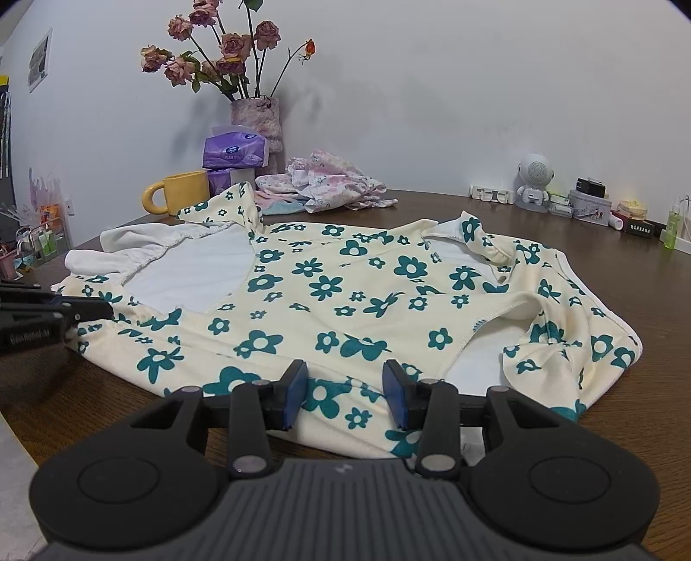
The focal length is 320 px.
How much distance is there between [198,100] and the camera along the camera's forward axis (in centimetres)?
80.8

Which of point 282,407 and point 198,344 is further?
point 198,344

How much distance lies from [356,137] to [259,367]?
0.73 metres

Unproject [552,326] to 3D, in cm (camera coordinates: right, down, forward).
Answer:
(13.7, 2.3, 18.2)

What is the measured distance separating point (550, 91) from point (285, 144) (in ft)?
2.34

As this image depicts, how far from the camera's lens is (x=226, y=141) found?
611mm

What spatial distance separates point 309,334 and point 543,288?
0.18 m

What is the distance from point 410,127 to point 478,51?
27.7 centimetres

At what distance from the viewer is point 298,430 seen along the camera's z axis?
0.13 meters

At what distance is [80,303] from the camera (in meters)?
0.18

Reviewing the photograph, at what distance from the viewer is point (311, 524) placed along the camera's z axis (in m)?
0.04

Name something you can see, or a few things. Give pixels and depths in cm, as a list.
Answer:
- crumpled pink garment [333, 184]: 52.6 cm
- yellow mug [184, 196]: 55.4 cm
- brown table [540, 225]: 51.2 cm

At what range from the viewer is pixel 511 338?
19.2cm

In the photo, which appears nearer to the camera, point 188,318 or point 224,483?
point 224,483

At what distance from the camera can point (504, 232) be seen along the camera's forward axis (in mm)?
450

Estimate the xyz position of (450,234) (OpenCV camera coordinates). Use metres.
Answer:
(0.125, -0.068, 0.367)

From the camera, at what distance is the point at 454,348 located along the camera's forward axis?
185mm

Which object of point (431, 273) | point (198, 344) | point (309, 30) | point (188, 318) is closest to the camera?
point (198, 344)
